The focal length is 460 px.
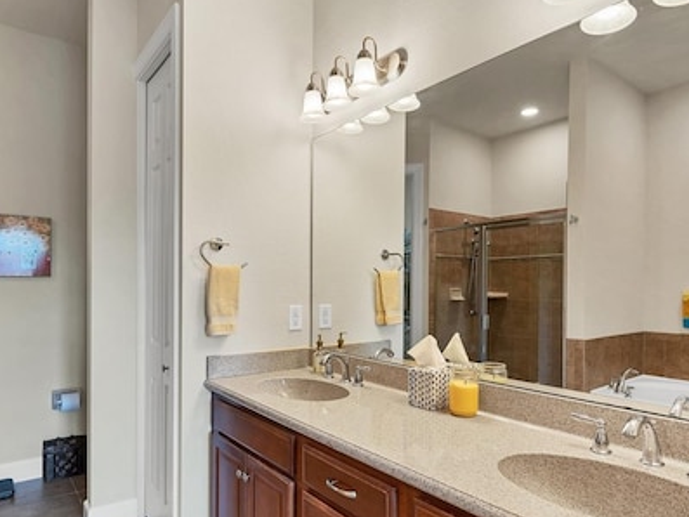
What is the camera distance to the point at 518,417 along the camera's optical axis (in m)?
1.43

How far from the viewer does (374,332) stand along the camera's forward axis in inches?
83.4

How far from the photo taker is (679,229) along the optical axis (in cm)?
121

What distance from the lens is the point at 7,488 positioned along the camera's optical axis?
267 cm

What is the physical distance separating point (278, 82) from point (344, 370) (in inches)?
56.3

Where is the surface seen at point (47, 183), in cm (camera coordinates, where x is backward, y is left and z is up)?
(-313, 202, 50)

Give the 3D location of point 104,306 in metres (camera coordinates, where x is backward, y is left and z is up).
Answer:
(-2.48, 1.32, -0.27)

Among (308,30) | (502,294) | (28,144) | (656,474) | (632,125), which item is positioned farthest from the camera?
(28,144)

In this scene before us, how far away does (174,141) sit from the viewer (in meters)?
2.10

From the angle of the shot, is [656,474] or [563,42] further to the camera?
[563,42]

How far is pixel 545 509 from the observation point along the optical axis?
0.86m

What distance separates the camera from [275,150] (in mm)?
2280

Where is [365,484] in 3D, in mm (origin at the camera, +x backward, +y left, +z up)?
(-1187, -54, -605)

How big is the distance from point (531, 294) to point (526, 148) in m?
0.48

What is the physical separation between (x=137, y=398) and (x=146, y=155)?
4.47 ft

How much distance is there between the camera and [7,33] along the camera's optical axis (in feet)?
10.1

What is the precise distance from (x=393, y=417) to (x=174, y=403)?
3.37 ft

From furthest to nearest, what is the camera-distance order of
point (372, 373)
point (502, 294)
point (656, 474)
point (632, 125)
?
point (372, 373) > point (502, 294) > point (632, 125) > point (656, 474)

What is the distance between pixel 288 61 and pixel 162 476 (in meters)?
2.20

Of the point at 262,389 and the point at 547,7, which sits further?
the point at 262,389

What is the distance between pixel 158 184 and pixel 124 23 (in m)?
0.94

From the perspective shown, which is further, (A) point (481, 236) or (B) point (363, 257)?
(B) point (363, 257)

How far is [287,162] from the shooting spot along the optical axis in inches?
91.5
